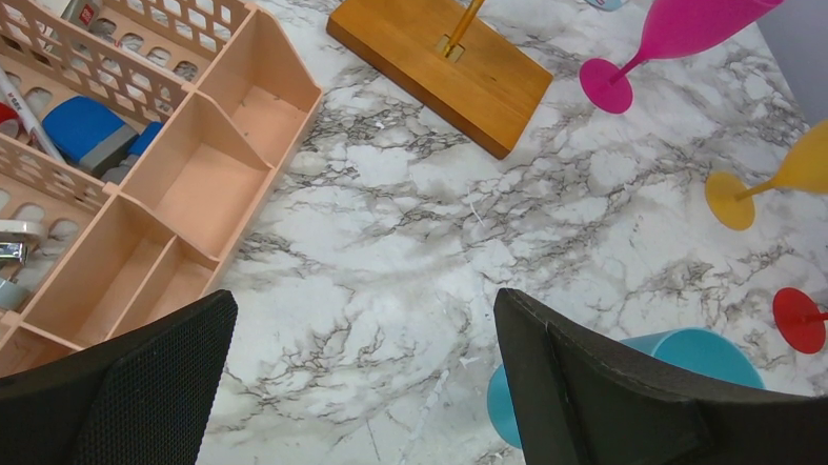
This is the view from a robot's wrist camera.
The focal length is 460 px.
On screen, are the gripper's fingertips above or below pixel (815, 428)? above
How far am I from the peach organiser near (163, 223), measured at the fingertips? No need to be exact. ~7 inches
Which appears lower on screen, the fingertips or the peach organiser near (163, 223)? the fingertips
